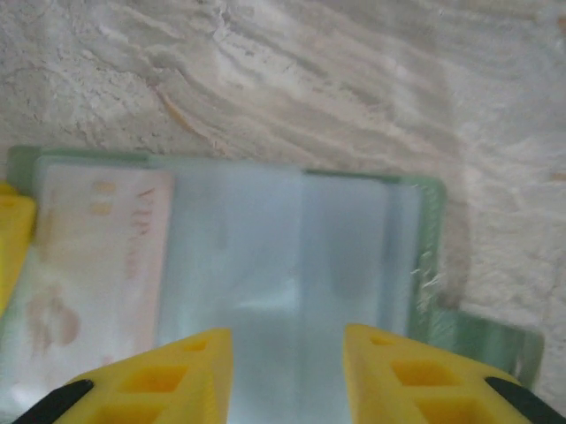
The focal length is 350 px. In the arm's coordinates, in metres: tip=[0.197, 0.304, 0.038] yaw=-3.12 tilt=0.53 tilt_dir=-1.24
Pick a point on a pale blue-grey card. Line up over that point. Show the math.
Pale blue-grey card: pixel (283, 265)
Going straight down, the gripper lands at: (299, 322)
Error right in the picture ≈ -0.005 m
Error up in the picture ≈ 0.019 m
Picture right, in the arm's axes = (cos(yaw), sin(yaw)) = (cos(-3.12), sin(-3.12)) = (-1.000, -0.022)
Picture up, in the arm's axes = (-sin(yaw), cos(yaw)) = (0.022, -1.000)
Move = error right · picture right + error up · picture up = -0.005 · (-1.000, -0.022) + 0.019 · (0.022, -1.000) = (0.005, -0.019) m
New position = tip + move = (0.197, 0.304) + (0.005, -0.019) = (0.202, 0.285) m
Length of the move = √(0.005² + (-0.019)²) = 0.01965 m
Lined up already (within 0.02 m)? 0.01965 < 0.02, so yes
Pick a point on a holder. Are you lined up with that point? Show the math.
Holder: pixel (431, 256)
Going straight down, the gripper lands at: (299, 322)
Error right in the picture ≈ 0.043 m
Error up in the picture ≈ 0.021 m
Picture right, in the arm's axes = (cos(yaw), sin(yaw)) = (cos(-3.12), sin(-3.12)) = (-1.000, -0.022)
Picture up, in the arm's axes = (-sin(yaw), cos(yaw)) = (0.022, -1.000)
Move = error right · picture right + error up · picture up = 0.043 · (-1.000, -0.022) + 0.021 · (0.022, -1.000) = (-0.043, -0.022) m
New position = tip + move = (0.197, 0.304) + (-0.043, -0.022) = (0.154, 0.282) m
Length of the move = √((-0.043)² + (-0.022)²) = 0.048 m
Lined up (within 0.02 m)? 0.048 ≥ 0.02, so no
